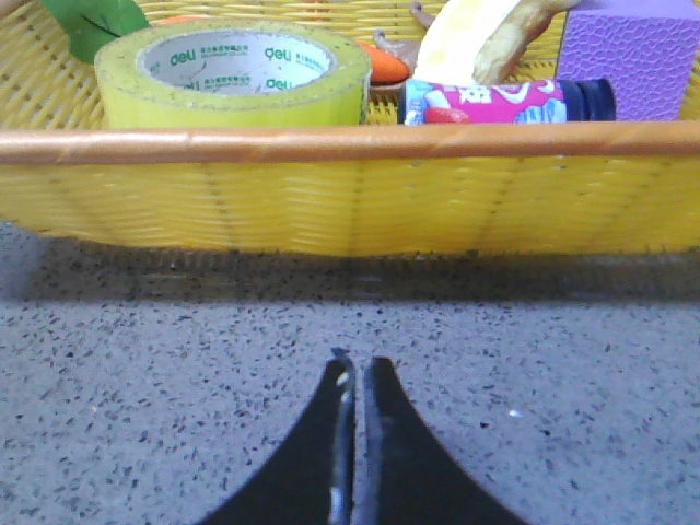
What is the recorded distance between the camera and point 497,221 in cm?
17.8

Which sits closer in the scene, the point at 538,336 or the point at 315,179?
the point at 315,179

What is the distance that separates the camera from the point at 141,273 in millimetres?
203

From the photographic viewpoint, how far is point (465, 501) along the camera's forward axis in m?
0.066

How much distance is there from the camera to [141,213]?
0.559 ft

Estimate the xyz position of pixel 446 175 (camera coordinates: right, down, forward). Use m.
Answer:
(0.026, -0.022, 0.153)

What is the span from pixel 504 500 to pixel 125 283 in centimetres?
14.6

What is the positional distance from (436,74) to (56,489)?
0.790ft

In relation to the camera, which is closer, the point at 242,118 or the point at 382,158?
the point at 382,158

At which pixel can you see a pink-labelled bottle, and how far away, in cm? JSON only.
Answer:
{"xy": [499, 101], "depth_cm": 20.9}

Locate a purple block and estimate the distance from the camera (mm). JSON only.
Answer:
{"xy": [634, 60], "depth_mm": 263}

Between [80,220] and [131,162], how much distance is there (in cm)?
4.5

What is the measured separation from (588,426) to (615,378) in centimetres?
2.2

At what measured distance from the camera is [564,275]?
0.211 metres

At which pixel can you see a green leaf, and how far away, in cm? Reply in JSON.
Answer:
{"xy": [94, 21], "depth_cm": 28.9}

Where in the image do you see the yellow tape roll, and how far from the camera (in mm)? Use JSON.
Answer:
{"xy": [236, 74], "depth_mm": 268}

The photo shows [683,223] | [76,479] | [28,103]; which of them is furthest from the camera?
[28,103]

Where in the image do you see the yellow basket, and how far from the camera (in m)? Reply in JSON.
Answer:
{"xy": [350, 203], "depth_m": 0.167}

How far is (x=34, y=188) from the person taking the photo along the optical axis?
6.12 inches

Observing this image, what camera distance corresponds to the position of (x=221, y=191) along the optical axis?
15.9 centimetres

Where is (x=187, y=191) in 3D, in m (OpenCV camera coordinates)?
(-0.049, -0.017, 0.158)

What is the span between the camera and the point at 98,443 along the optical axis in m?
0.149
